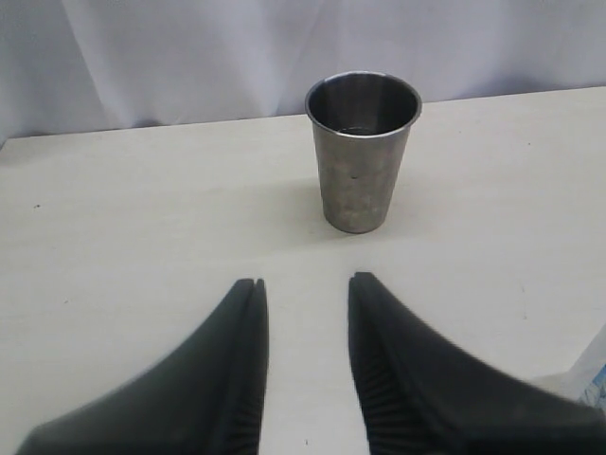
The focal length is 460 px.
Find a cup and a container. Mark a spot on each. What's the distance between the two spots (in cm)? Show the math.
Cup: at (363, 152), depth ≈ 34.4 cm
Container: at (592, 375), depth ≈ 28.3 cm
Gap across the image ≈ 19.2 cm
Depth gap = 34.4 - 28.3 = 6.1 cm
Straight-line distance = sqrt(gap across the image^2 + depth gap^2) = sqrt(19.2^2 + 6.1^2) = 20.1 cm
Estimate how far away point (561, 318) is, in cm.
36.9
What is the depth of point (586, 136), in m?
0.532
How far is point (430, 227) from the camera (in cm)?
44.2
